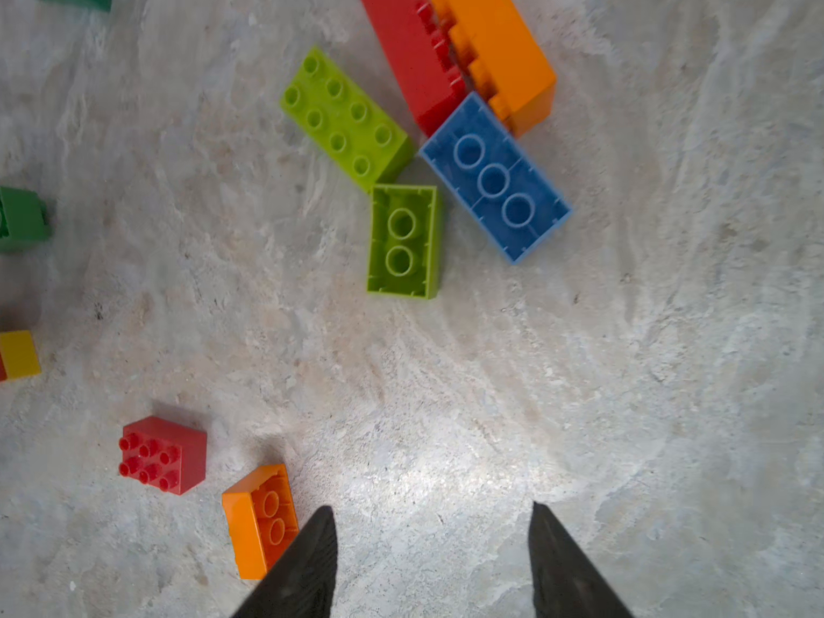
lateral correction for the dark green brick seen at (0,222)	left
sideways and up-down fingertip shift to the orange lego brick seen at (498,51) (m; count left and up as positive)	[-0.026, 0.110]
the lime brick seen at (326,103) horizontal offset from tool tip (m; count left as positive)	0.051
fingertips → the blue brick seen at (473,153) (m)	0.136
